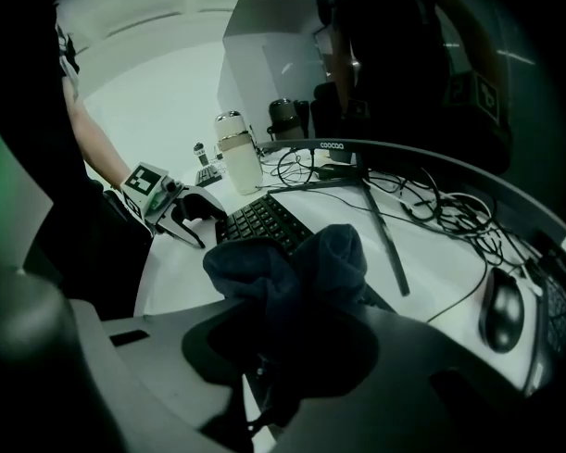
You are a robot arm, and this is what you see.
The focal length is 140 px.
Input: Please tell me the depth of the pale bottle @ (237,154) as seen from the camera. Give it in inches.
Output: Looks like 11.9 inches.
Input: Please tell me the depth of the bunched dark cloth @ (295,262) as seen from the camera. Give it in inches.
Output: Looks like 4.2 inches.
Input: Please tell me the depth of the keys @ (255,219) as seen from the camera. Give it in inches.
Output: Looks like 8.8 inches.
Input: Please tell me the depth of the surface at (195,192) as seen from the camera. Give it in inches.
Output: Looks like 10.1 inches.
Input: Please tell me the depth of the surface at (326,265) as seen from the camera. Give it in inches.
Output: Looks like 3.8 inches.
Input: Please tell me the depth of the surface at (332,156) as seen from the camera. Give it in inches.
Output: Looks like 15.7 inches.
